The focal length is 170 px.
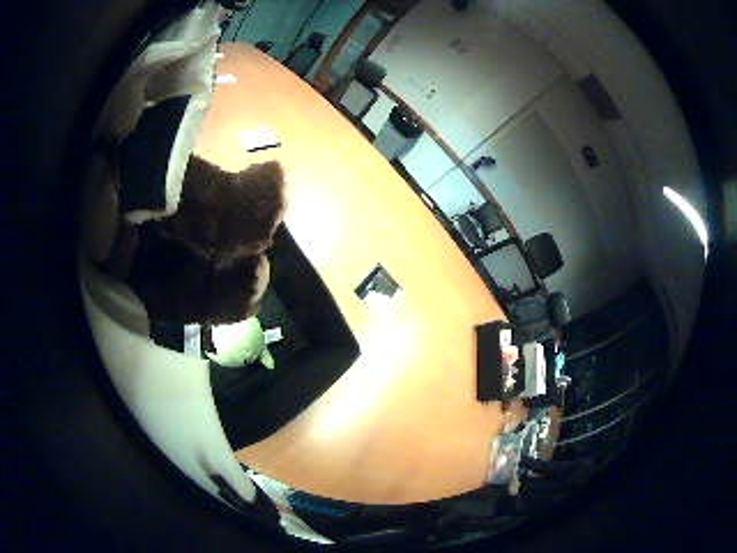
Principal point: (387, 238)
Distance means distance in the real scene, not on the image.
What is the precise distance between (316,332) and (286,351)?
146 millimetres

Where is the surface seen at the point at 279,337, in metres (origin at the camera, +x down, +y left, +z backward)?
(0.219, 0.241, -0.297)

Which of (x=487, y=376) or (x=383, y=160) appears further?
(x=383, y=160)

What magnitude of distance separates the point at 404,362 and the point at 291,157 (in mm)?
856

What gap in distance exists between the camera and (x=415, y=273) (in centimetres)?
72.2

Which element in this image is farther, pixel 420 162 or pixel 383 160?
pixel 420 162

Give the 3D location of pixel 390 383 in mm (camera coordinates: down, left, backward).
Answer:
(437, 4, -413)

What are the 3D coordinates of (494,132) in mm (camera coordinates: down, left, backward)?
(-1405, -1393, -1920)

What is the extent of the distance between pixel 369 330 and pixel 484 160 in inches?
98.16

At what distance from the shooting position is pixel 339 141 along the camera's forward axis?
34.04 inches

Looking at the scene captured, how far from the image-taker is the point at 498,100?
1.669 m

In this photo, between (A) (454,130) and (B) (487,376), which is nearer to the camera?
(B) (487,376)

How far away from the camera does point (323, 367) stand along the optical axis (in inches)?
7.08

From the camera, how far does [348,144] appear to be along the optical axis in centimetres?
90.3

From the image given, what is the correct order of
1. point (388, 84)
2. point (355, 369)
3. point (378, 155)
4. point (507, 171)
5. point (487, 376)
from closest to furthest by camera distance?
1. point (355, 369)
2. point (487, 376)
3. point (378, 155)
4. point (507, 171)
5. point (388, 84)

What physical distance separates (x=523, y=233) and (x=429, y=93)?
2567 mm

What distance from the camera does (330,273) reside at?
493 millimetres

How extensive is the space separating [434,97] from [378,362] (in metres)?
2.952

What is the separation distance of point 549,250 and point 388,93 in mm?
2967

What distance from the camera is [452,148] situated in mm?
2308

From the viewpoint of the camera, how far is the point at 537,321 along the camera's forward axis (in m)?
1.471

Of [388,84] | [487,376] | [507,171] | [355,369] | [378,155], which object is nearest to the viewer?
[355,369]

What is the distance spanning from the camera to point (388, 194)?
886mm
